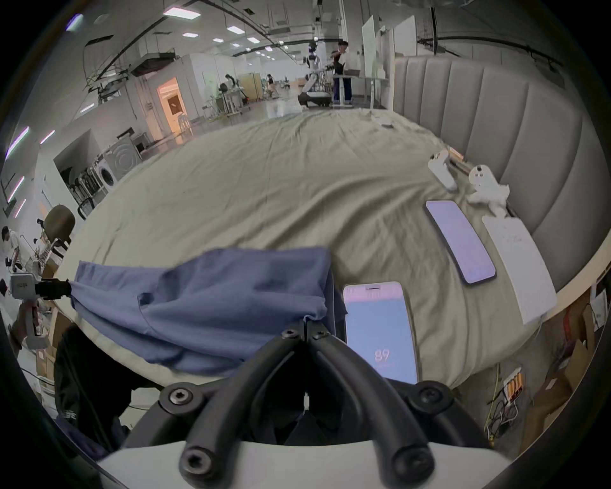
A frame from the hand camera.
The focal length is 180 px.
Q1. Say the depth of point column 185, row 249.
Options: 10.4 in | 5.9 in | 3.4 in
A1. 10.4 in

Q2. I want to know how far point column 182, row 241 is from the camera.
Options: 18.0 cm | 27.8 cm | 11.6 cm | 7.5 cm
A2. 27.8 cm

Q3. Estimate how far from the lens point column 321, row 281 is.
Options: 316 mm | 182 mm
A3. 182 mm

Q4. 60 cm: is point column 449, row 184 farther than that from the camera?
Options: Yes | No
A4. No

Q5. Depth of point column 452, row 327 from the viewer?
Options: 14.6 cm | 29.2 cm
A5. 14.6 cm

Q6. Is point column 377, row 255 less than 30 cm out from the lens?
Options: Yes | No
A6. Yes

